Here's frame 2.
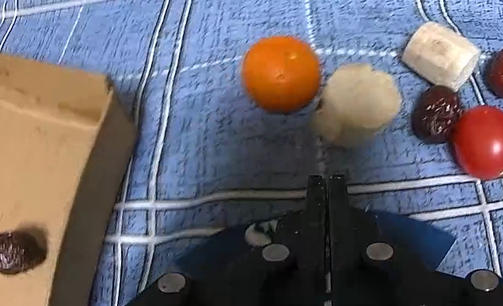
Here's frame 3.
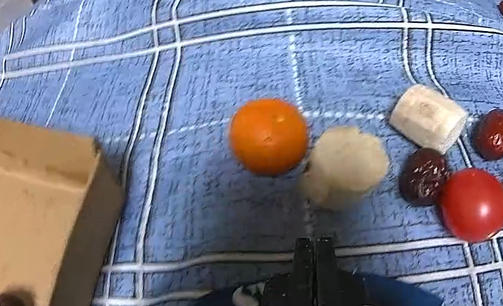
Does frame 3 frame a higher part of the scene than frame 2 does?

Yes.

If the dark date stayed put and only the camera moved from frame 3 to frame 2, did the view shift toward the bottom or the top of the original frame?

The bottom.

